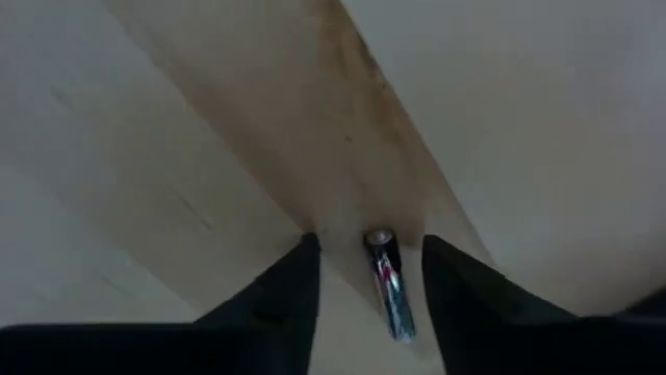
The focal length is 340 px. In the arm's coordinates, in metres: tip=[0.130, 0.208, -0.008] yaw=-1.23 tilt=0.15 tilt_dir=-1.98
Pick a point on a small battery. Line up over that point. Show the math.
Small battery: at (380, 241)
Spot straight below the gripper: (368, 246)
Gap right in the image ≈ 0.003 m
Gap up in the image ≈ 0.003 m
Image right, in the arm's axes = (cos(yaw), sin(yaw)) = (cos(-1.23), sin(-1.23)) = (0.334, -0.942)
Image up, in the arm's axes = (-sin(yaw), cos(yaw)) = (0.942, 0.334)
Move = gap right × image right + gap up × image up = 0.003 × (0.334, -0.942) + 0.003 × (0.942, 0.334) = (0.004, -0.002) m
Target = tip + move = (0.130, 0.208) + (0.004, -0.002) = (0.134, 0.206) m
Distance to move = √(0.004² + (-0.002)²) = 0.004 m
Lined up to begin with (within 0.02 m)? 0.004 < 0.02, so yes
